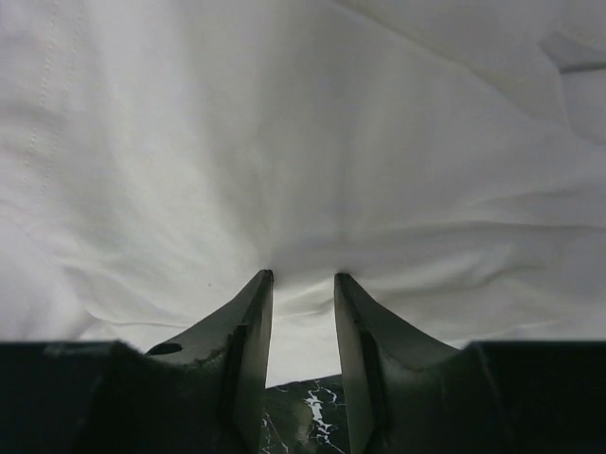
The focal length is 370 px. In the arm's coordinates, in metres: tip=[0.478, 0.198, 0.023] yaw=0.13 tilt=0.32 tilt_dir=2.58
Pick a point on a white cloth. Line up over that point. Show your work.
White cloth: pixel (409, 146)
Going straight down, the gripper lands at: (304, 273)
Gap right in the picture: about 0.033 m
Gap up in the picture: about 0.057 m
Picture right, in the arm's axes = (cos(yaw), sin(yaw)) = (cos(0.13), sin(0.13)) = (0.992, 0.130)
Picture up, in the arm's axes = (-sin(yaw), cos(yaw)) = (-0.130, 0.992)
Move = gap right * picture right + gap up * picture up = 0.033 * (0.992, 0.130) + 0.057 * (-0.130, 0.992) = (0.025, 0.061) m
Target = tip + move = (0.478, 0.198) + (0.025, 0.061) = (0.503, 0.259) m
Length of the move = sqrt(0.025^2 + 0.061^2) = 0.066 m
Lined up before the move (within 0.02 m)? 0.066 >= 0.02, so no
